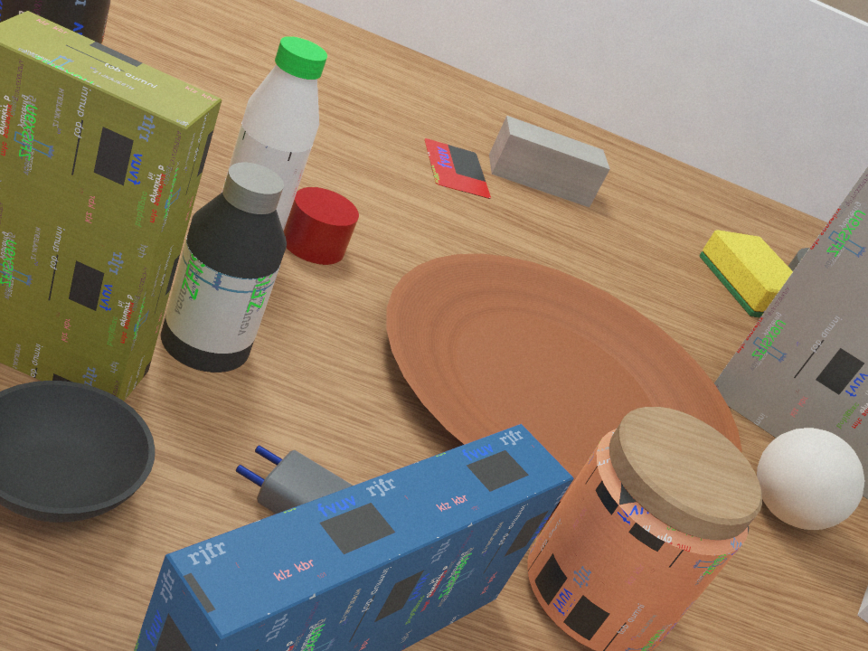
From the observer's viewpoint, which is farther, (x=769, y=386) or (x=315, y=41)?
(x=315, y=41)

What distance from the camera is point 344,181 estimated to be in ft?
2.64

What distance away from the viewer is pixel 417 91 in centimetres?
101.3

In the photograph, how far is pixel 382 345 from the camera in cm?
64.7

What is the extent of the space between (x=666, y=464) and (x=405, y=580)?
0.475 ft

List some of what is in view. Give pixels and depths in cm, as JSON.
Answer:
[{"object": "jar", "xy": [643, 530], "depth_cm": 45.7}, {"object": "sponge", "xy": [746, 268], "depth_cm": 89.4}]

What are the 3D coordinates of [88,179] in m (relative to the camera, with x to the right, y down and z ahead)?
(-0.156, -0.066, 0.442)

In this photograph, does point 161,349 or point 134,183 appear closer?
point 134,183

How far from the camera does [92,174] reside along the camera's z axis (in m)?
0.44

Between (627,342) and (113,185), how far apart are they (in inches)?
16.96

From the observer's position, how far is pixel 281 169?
626mm

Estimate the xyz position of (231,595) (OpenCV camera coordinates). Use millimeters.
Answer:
(-70, 93, 338)

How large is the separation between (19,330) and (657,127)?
816 millimetres

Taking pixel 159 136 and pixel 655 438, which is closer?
pixel 159 136

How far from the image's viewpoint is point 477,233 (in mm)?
819

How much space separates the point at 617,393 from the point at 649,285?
193 mm

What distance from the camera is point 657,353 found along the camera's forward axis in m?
0.75

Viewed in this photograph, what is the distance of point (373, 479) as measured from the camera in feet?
1.34
